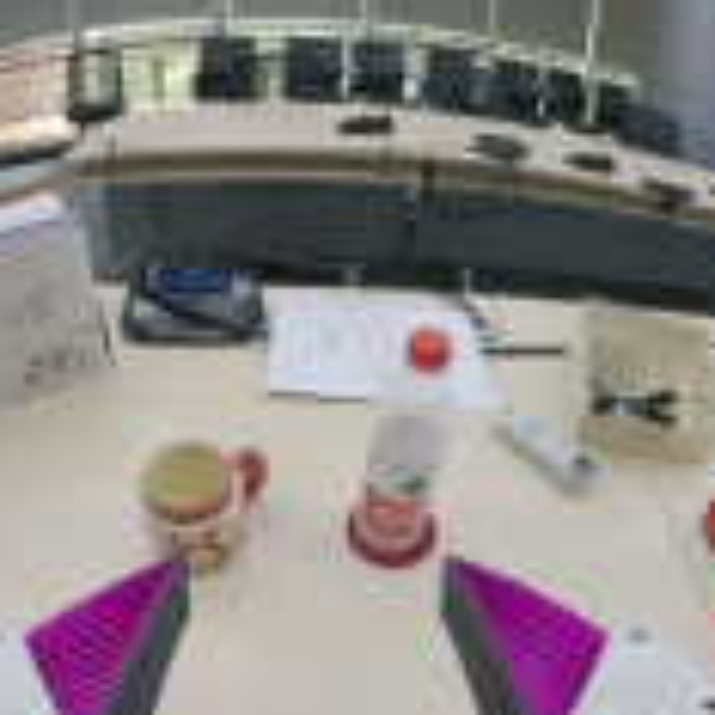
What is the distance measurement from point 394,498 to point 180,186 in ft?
6.35

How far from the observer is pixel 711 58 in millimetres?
3008

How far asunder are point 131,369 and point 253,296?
21.0 centimetres

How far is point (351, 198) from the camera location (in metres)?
2.28

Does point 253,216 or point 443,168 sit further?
point 253,216

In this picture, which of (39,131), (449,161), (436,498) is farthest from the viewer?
(39,131)

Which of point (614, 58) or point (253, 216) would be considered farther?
point (614, 58)

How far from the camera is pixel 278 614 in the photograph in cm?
42.4

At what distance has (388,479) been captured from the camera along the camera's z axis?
420mm

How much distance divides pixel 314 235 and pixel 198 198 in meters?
0.55

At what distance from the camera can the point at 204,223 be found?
2174 millimetres

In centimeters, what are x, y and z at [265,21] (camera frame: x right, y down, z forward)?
(-79.9, -314.0, 421.0)

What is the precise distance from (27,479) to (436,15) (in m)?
5.50

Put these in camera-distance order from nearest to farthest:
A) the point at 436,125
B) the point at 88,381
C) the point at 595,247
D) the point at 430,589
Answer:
the point at 430,589 → the point at 88,381 → the point at 436,125 → the point at 595,247

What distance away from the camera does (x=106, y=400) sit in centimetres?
61.9

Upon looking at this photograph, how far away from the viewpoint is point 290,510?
519 mm

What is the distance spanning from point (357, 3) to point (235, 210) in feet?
11.57

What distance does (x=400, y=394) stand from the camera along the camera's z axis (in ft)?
1.27

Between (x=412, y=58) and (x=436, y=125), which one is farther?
(x=412, y=58)

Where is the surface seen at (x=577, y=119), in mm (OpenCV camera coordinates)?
(2557, -2714, 5306)

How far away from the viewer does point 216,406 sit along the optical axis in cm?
63.3

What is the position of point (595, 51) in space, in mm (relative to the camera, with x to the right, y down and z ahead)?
(2810, -3503, 4944)

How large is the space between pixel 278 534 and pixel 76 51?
509.7cm
